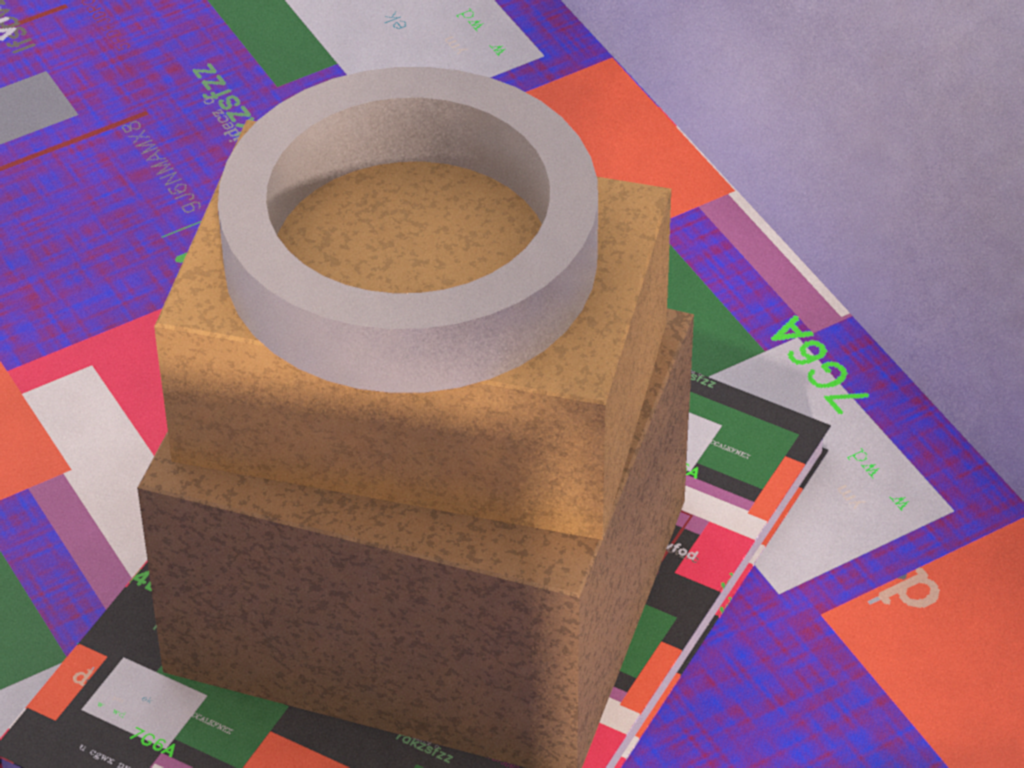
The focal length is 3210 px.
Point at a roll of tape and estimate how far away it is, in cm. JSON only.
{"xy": [409, 324], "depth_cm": 82.3}
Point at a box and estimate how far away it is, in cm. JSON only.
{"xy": [438, 442], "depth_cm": 86.4}
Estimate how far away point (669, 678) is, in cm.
96.4
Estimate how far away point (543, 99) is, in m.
1.147
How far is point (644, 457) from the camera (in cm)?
91.3
